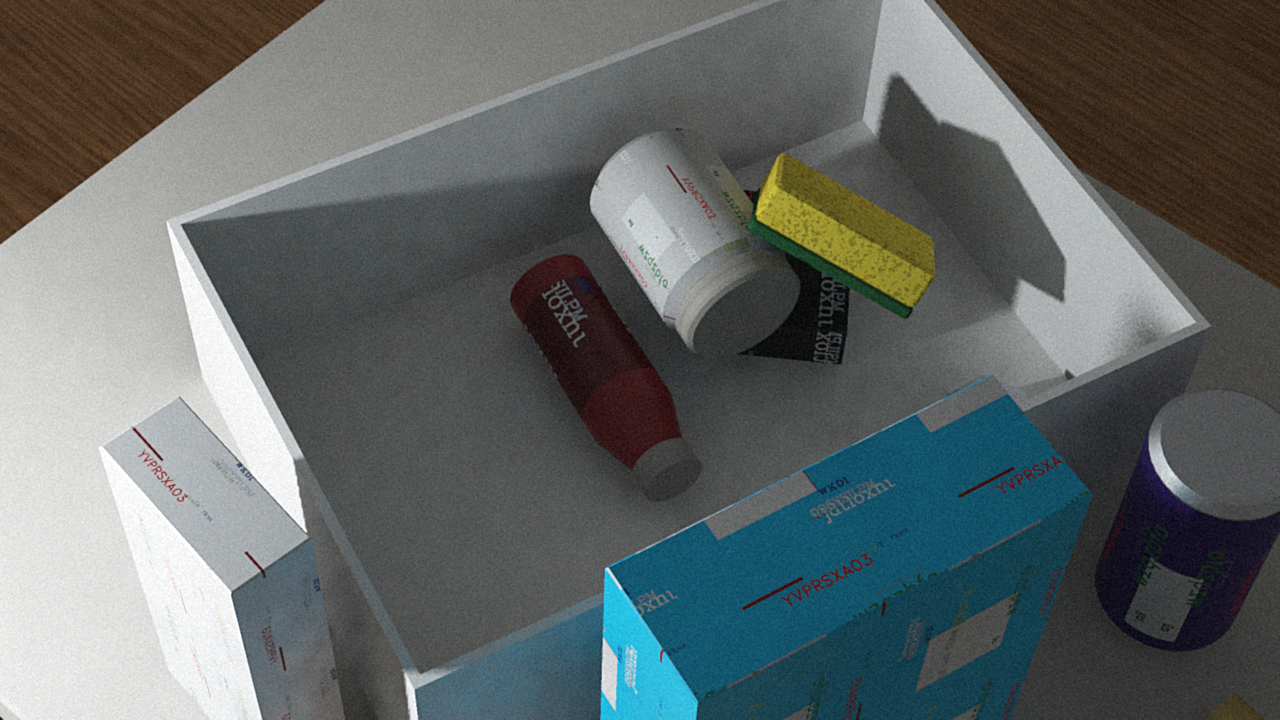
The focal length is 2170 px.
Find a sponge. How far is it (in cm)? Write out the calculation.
Location: (843, 235)
Opposite edges: (760, 188), (929, 284)
Apparent size = sqrt((929 - 760)**2 + (284 - 188)**2) = 194 px
True size ~ 8.9 cm
Distance = focal length * true size / apparent size = 2170 * 8.9 / 194 = 99.6 cm
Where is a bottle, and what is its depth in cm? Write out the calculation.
Location: (605, 374)
Opposite edges: (535, 266), (682, 492)
Apparent size = sqrt((682 - 535)**2 + (492 - 266)**2) = 270 px
True size ~ 13.3 cm
Distance = focal length * true size / apparent size = 2170 * 13.3 / 270 = 106.9 cm
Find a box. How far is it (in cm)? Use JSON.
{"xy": [223, 573], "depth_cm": 78.7}
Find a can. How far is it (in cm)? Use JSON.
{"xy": [1193, 521], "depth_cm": 89.6}
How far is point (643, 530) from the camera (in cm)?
100.9
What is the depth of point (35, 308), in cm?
107.8
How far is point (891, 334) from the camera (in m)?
1.080
